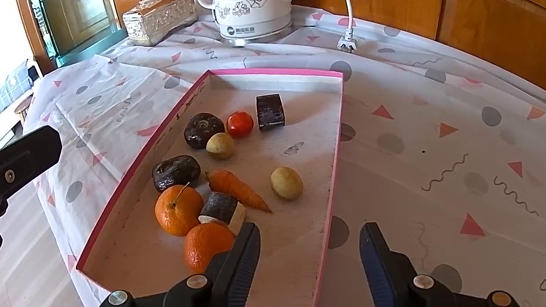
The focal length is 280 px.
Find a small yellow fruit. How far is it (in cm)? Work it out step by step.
Location: (286, 183)
Edges: (286, 167), (286, 200)
Apparent size = 200 - 167 = 33 px
Real size ≈ 2.7 cm
Depth = focal length * real size / apparent size = 280 * 2.7 / 33 = 22.9 cm
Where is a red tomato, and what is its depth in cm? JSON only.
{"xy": [239, 125], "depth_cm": 27.4}
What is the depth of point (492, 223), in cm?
21.5
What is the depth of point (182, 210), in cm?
18.6
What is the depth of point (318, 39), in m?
0.480
